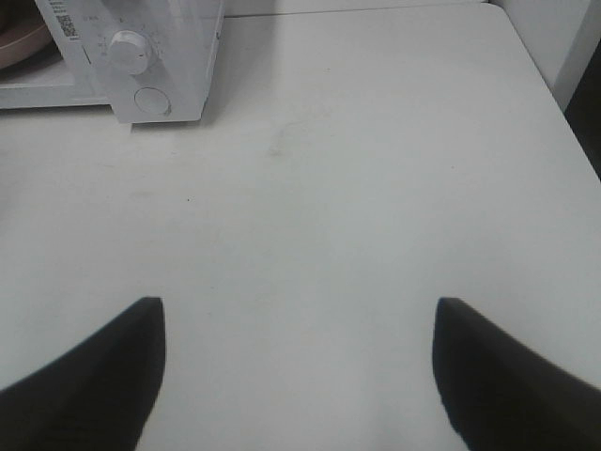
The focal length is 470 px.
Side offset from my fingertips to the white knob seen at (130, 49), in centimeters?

left: 14.8

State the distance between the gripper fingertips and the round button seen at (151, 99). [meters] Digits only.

0.430

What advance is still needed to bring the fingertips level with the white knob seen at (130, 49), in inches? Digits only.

14.0

